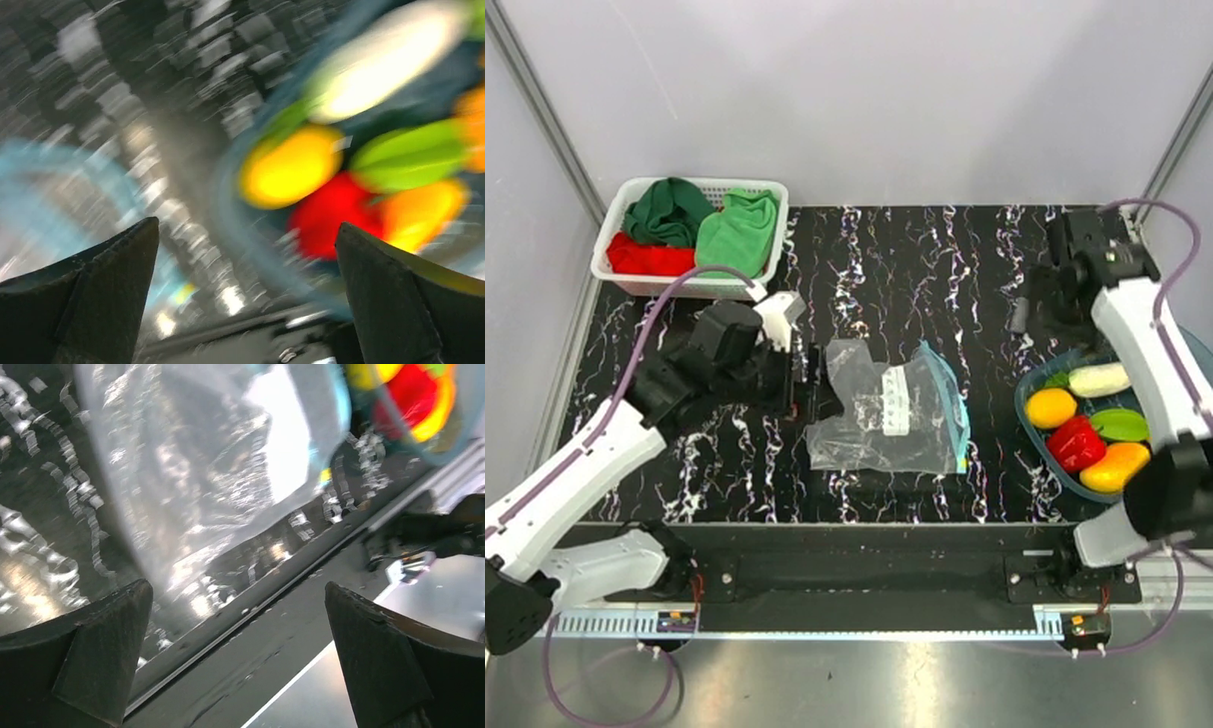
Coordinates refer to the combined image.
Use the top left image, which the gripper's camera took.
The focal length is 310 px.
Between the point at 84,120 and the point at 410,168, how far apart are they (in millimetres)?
313

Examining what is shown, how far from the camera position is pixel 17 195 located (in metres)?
0.343

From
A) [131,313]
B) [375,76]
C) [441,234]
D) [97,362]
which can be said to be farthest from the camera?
[441,234]

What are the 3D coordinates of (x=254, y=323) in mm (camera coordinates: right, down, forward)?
(16, 195, 419)

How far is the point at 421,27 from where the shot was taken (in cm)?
23.7

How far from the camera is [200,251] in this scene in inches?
14.62

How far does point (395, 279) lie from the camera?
8.9cm

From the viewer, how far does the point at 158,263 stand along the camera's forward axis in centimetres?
37.8

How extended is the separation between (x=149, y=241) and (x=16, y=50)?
274mm

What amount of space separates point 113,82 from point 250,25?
139 millimetres

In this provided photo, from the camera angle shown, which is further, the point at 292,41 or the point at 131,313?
the point at 292,41

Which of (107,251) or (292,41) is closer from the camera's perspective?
(107,251)

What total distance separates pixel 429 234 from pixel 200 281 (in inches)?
10.46

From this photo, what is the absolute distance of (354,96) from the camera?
251 millimetres

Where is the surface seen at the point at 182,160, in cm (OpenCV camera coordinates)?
(-6.3, -2.3, 32.5)

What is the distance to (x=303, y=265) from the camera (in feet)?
1.232

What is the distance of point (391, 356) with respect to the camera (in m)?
0.092

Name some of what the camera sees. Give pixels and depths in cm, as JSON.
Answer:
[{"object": "food", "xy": [291, 167], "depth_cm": 26.7}]
